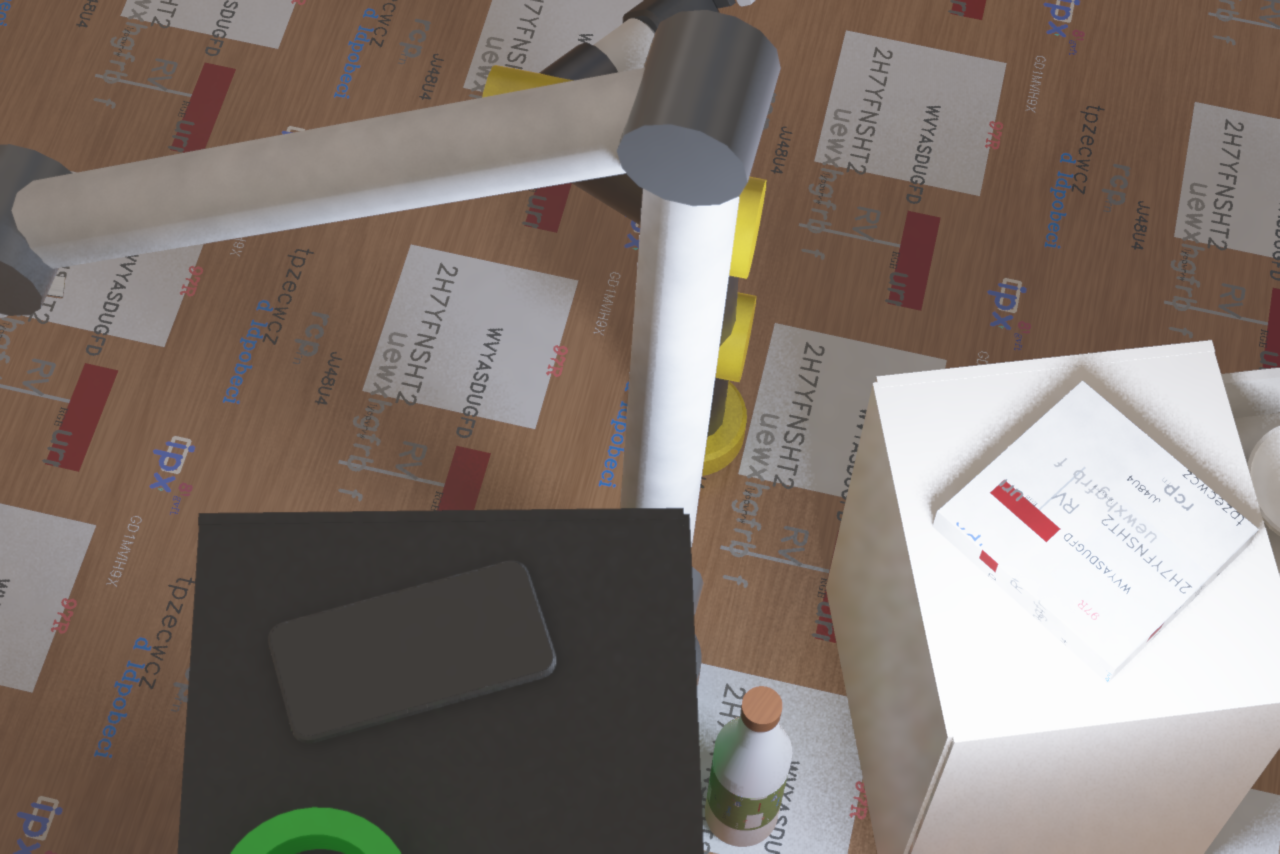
At what distance from the camera does the box seen at (1094, 530) appear?
a) 0.8 m
b) 0.4 m
c) 1.7 m
c
What's the as-the-crow-flies distance from the point at (847, 604) to the bottle seen at (749, 771) in m?
0.2 m
Tell me how far it is between the box seen at (1094, 530) and the point at (102, 513).
a) 0.5 m
b) 0.9 m
b
If I'm looking through this camera, how far away is the point at (102, 513)?
a) 2.1 m
b) 4.1 m
a
What's the z-distance of the point at (847, 604) from the camera?
a) 3.7 m
b) 2.0 m
c) 1.1 m
d) 0.6 m
b
Need the closer of the point at (876, 743) and the point at (543, 279) to the camera.
a) the point at (543, 279)
b) the point at (876, 743)
b
Tell which is farther away: the point at (221, 602) or the bottle seen at (749, 771).
a) the bottle seen at (749, 771)
b) the point at (221, 602)
a
